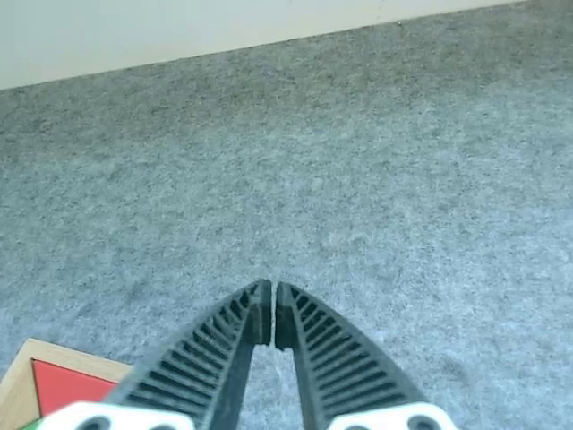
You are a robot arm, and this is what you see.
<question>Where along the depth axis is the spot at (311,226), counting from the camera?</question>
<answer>It's 25.0 centimetres away.</answer>
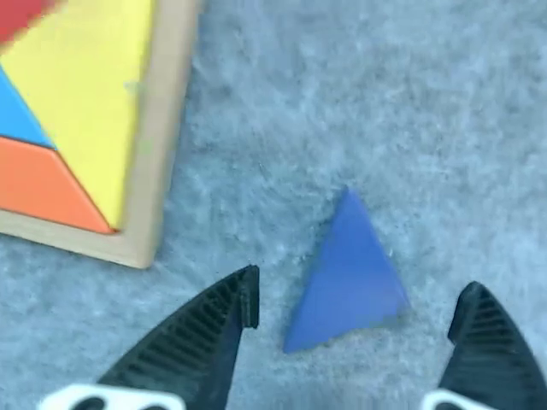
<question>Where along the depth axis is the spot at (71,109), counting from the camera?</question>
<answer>It's 12.3 centimetres away.</answer>
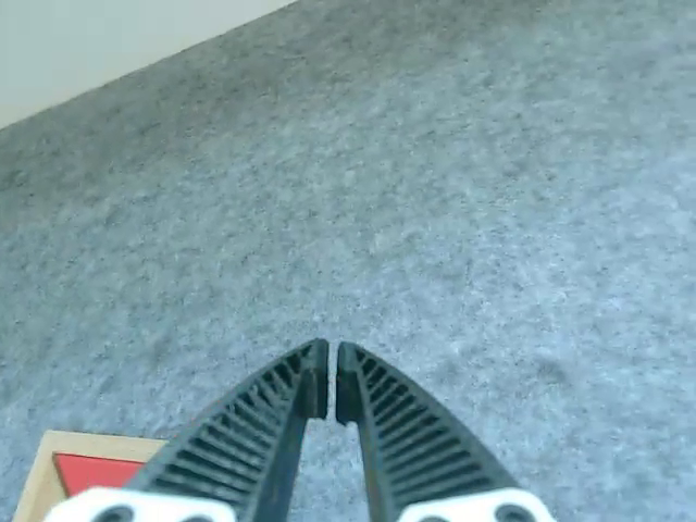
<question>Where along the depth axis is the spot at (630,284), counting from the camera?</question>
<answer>It's 19.4 centimetres away.</answer>
